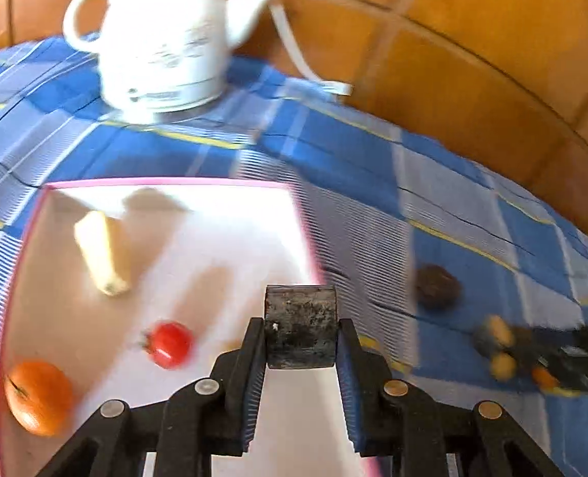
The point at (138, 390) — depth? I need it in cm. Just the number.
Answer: 14.2
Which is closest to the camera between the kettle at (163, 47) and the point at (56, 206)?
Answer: point at (56, 206)
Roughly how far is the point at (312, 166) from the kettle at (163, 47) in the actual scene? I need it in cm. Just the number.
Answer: 18.8
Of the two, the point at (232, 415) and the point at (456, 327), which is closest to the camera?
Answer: point at (232, 415)
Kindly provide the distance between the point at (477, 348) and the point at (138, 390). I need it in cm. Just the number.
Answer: 25.8
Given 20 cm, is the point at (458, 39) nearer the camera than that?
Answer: no
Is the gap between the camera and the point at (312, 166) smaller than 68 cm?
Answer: yes
